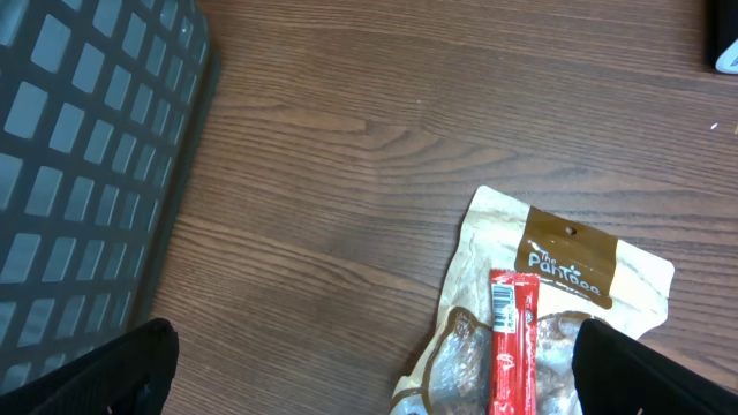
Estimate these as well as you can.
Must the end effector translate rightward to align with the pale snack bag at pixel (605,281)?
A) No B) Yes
B
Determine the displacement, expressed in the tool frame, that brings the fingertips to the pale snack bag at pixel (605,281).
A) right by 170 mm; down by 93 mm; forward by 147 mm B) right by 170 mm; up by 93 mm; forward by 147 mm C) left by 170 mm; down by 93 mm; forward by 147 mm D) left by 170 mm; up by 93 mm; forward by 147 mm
A
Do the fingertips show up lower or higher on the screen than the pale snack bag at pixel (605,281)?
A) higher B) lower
B
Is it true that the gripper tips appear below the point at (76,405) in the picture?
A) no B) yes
A
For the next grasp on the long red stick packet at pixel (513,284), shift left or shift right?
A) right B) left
A
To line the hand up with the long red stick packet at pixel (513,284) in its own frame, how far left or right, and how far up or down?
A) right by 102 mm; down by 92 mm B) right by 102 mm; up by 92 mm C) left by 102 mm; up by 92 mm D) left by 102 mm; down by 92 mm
A
